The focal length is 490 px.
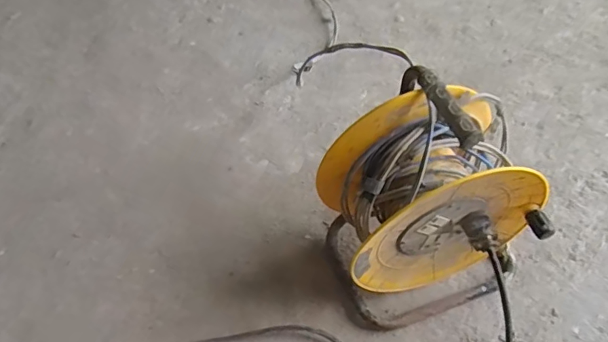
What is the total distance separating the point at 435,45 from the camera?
3.830ft

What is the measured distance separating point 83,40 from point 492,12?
42.25 inches

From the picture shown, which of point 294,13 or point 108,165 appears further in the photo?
point 294,13

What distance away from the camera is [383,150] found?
645 mm

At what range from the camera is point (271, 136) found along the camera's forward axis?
1.030 m

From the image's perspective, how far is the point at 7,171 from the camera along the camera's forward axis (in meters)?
0.983

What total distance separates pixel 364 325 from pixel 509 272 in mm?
249

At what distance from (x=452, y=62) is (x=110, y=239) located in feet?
2.719

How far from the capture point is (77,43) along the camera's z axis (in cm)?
131.6

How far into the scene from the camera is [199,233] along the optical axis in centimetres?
88.9

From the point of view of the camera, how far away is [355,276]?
0.661 meters

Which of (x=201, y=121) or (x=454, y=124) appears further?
(x=201, y=121)

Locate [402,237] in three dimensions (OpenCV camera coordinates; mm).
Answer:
(131, 89, 641)

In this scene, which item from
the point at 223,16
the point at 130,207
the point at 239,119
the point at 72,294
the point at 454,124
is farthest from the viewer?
the point at 223,16

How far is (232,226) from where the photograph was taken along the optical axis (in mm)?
886

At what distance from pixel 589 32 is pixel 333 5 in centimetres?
62.7

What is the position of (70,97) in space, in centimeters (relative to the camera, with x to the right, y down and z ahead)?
(-54.9, -17.2, 116.1)

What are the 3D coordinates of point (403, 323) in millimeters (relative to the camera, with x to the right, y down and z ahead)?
(151, 231, 728)

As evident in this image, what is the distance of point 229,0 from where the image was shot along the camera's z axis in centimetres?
137.7

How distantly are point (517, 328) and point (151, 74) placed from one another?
0.945 metres

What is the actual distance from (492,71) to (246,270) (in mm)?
711

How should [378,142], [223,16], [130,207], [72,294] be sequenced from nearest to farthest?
[378,142] → [72,294] → [130,207] → [223,16]

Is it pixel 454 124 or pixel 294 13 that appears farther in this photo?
pixel 294 13
